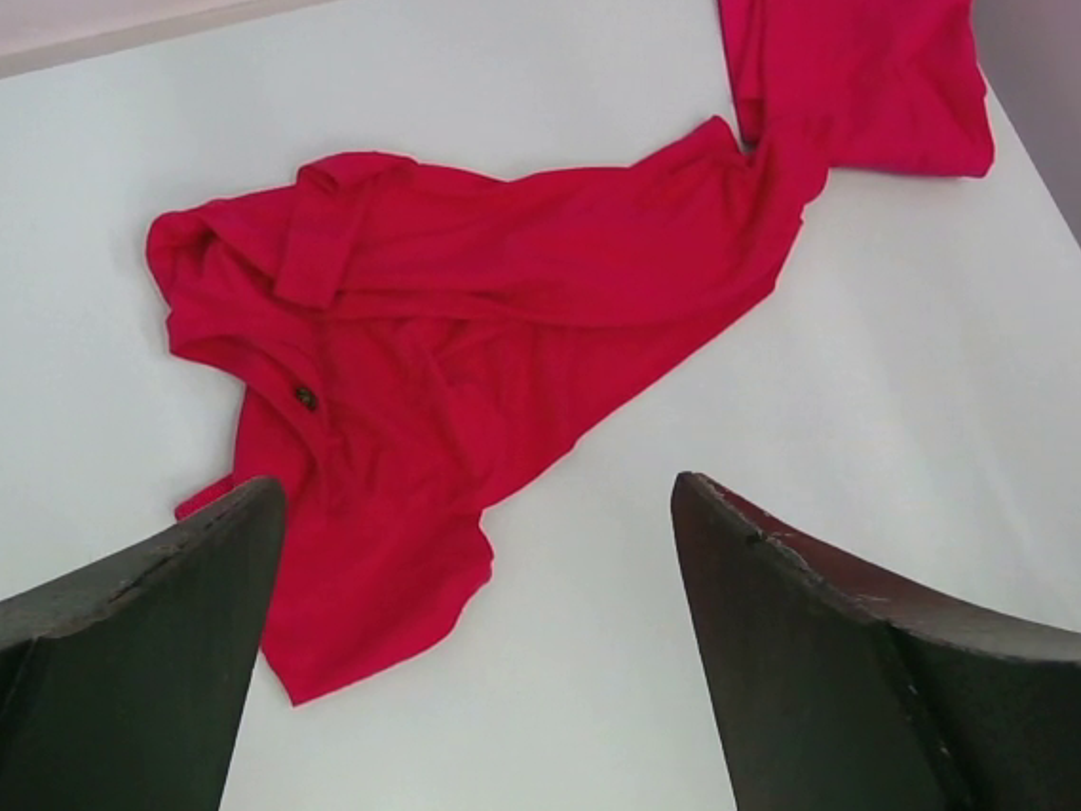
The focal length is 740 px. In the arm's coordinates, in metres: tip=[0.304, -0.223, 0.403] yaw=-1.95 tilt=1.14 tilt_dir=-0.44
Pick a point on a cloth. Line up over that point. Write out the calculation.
Cloth: at (430, 327)
Spot straight below the gripper: (414, 562)
Error right in the image ≈ 0.009 m
Error up in the image ≈ 0.170 m
Image right, in the arm's axes = (cos(yaw), sin(yaw)) = (cos(-1.95), sin(-1.95)) = (-0.370, -0.929)
Image up, in the arm's axes = (-sin(yaw), cos(yaw)) = (0.929, -0.370)
Move = error right × image right + error up × image up = 0.009 × (-0.370, -0.929) + 0.170 × (0.929, -0.370) = (0.155, -0.071) m
New position = tip + move = (0.304, -0.223) + (0.155, -0.071) = (0.459, -0.294) m
Distance to move = √(0.155² + (-0.071)²) = 0.170 m
Lined up before the move (within 0.02 m)? 0.170 ≥ 0.02, so no
